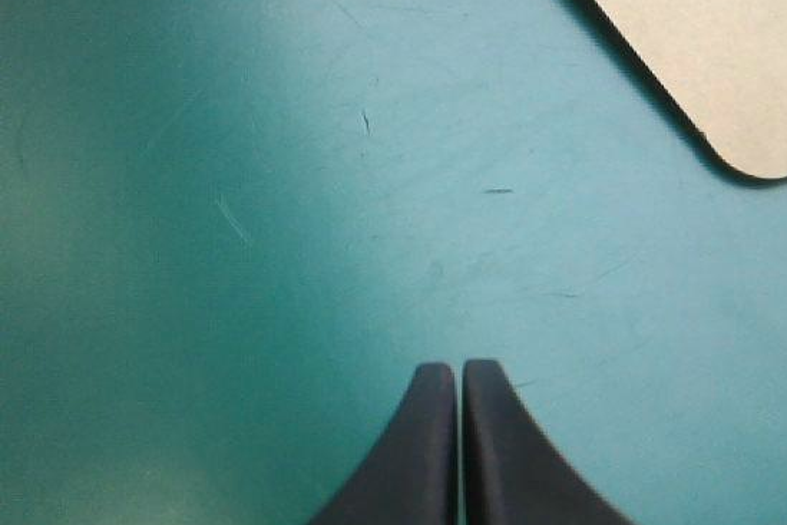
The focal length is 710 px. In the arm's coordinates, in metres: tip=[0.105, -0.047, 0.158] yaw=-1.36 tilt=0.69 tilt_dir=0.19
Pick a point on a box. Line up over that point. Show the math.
Box: at (746, 35)
Spot straight below the gripper: (456, 437)
Offset right in the image ~ 0.106 m
Offset up in the image ~ 0.134 m
Image right, in the arm's axes = (cos(yaw), sin(yaw)) = (cos(-1.36), sin(-1.36)) = (0.209, -0.978)
Image up, in the arm's axes = (-sin(yaw), cos(yaw)) = (0.978, 0.209)
Move = offset right * image right + offset up * image up = 0.106 * (0.209, -0.978) + 0.134 * (0.978, 0.209) = (0.153, -0.076) m
Target = tip + move = (0.105, -0.047) + (0.153, -0.076) = (0.258, -0.123) m
Distance to move = sqrt(0.153**2 + (-0.076)**2) = 0.171 m
Lined up already (within 0.02 m)? 0.171 >= 0.02, so no
